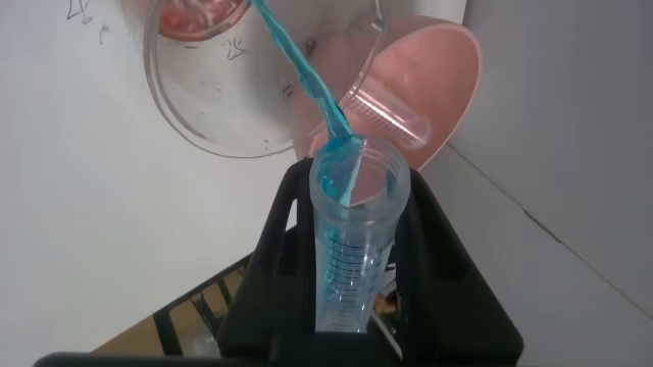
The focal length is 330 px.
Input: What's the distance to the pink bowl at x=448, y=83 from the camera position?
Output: It's about 26.0 cm away.
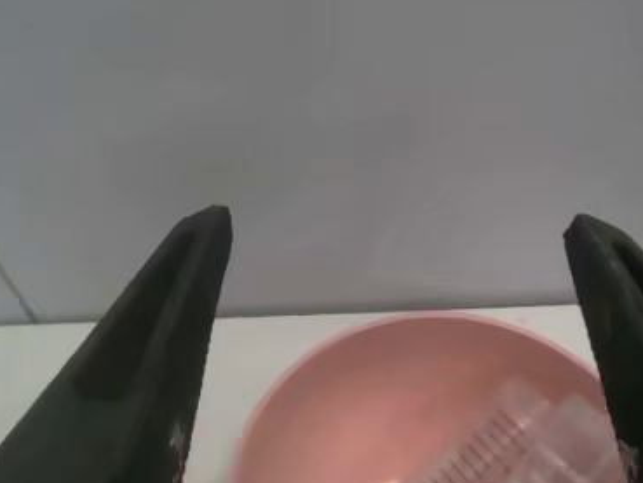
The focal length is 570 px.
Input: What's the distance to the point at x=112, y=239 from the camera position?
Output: It's about 29.0 cm away.
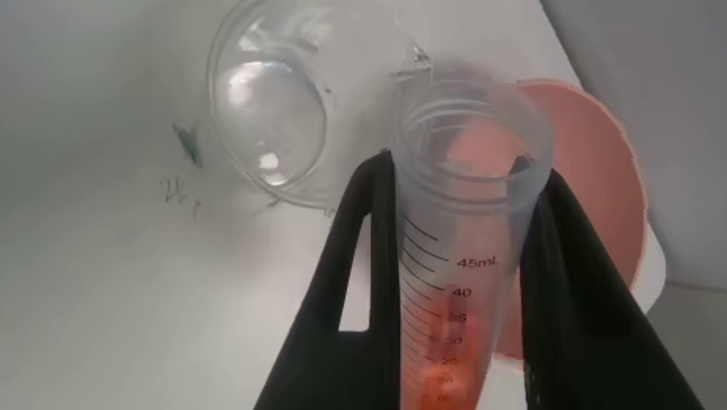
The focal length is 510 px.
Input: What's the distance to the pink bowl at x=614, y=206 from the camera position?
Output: It's about 29.7 cm away.
